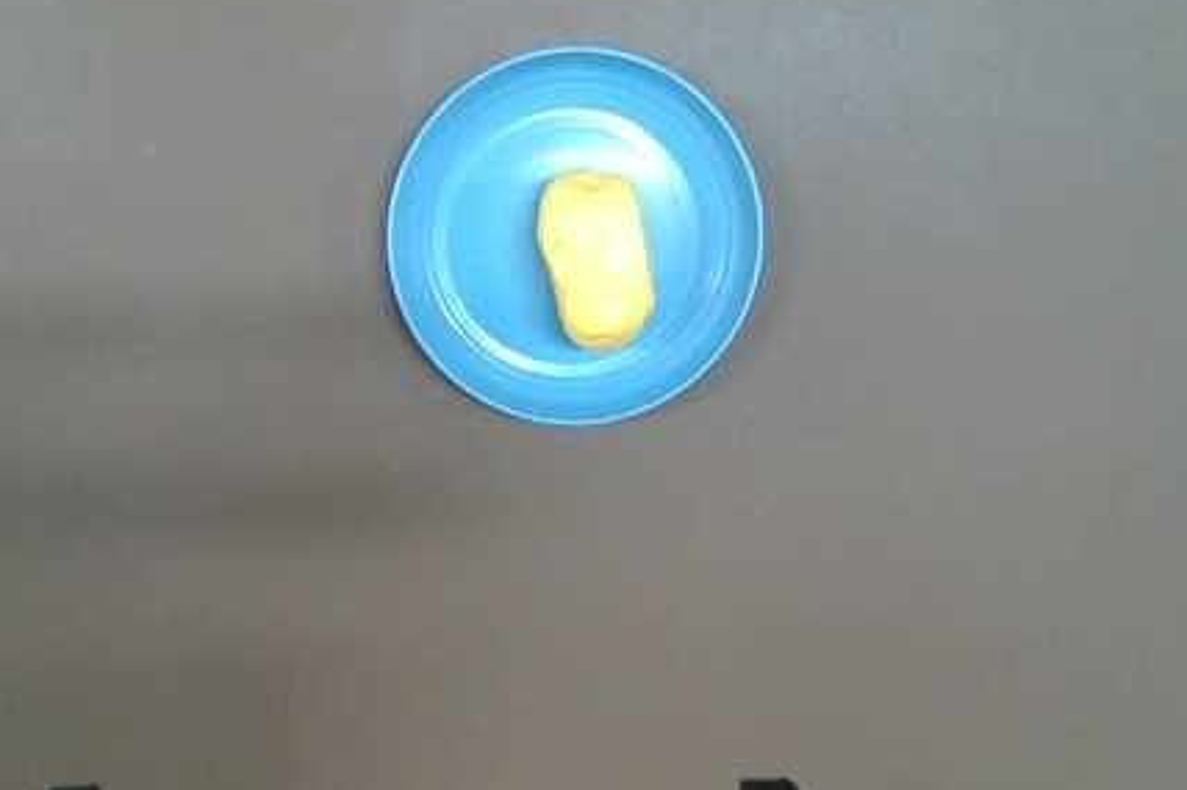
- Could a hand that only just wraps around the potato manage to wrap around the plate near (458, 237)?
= no
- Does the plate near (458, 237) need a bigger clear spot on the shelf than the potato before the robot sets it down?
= yes
